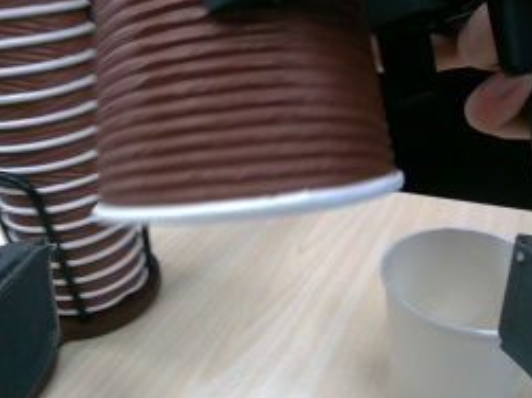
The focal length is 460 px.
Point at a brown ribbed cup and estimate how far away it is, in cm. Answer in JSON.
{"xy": [242, 115], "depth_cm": 9.6}
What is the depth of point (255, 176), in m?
0.097
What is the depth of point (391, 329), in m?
0.222
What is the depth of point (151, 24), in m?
0.098
